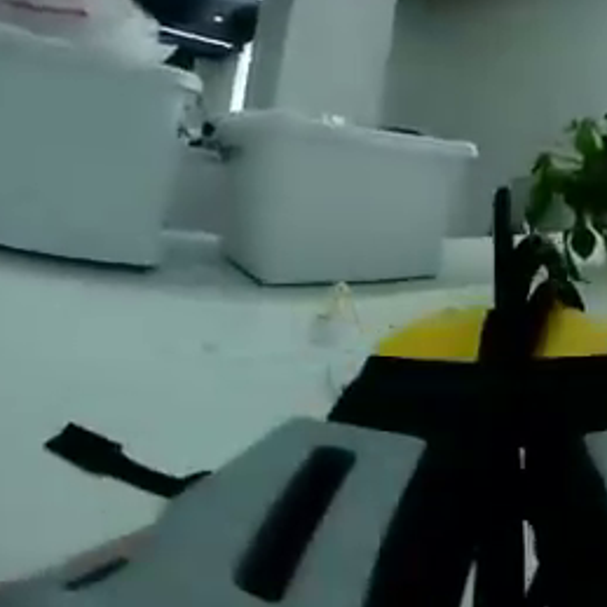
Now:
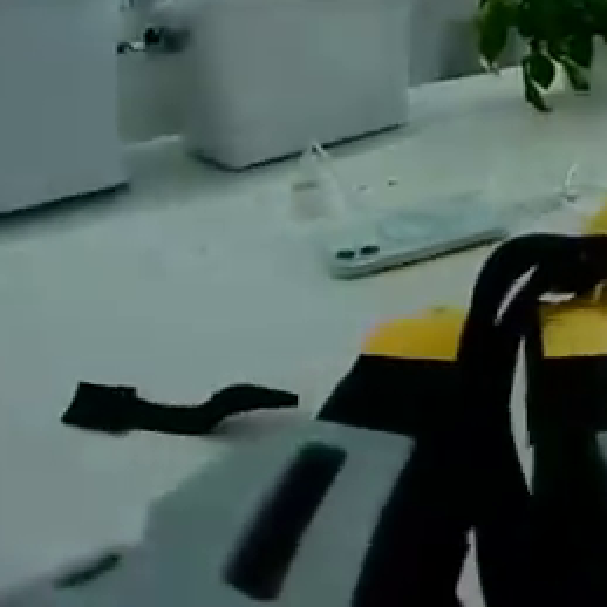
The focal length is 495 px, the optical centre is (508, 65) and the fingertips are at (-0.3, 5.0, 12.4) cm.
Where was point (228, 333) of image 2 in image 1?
[221, 428]
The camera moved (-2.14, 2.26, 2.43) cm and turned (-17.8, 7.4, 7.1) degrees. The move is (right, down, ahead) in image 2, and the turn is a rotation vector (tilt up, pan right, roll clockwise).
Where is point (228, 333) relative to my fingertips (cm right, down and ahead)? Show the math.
Match in image 1: (221, 428)
Lens distortion: too large to triangulate
Depth ≈ 23.9 cm
Right of the camera ≈ -17.5 cm
Down from the camera ≈ 16.8 cm
From the fingertips = (right, down, depth) - fingertips = (-17.5, 16.8, 23.9) - (-0.3, 5.0, 12.4) = (-17.2, 11.8, 11.5) cm
Would the fingertips close on that exact spot? no
